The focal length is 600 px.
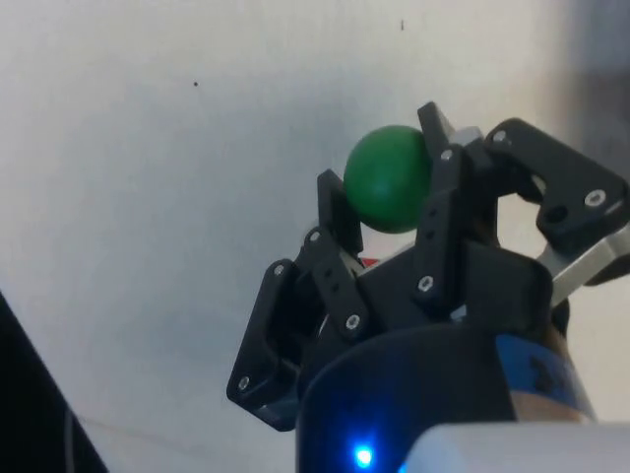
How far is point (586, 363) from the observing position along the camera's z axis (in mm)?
444

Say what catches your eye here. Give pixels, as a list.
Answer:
- ball (389, 177)

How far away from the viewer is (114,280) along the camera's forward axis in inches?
16.72

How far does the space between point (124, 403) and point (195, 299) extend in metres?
0.150

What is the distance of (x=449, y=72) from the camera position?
313 millimetres

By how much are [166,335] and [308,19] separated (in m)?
0.264

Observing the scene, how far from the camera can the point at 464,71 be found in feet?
1.024

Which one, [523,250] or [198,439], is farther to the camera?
[198,439]

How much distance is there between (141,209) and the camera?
38.3cm

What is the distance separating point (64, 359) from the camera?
484mm

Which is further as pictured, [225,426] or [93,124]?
[225,426]

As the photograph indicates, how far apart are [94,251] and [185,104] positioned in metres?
0.136

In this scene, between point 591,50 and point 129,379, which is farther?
point 129,379

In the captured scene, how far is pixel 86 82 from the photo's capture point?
0.331m

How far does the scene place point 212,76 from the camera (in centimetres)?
32.3

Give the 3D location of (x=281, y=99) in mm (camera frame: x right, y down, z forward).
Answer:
(-20, -81, 329)

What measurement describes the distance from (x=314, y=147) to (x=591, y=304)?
22.0 cm

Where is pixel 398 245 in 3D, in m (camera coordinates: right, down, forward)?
(0.053, -0.001, 0.386)
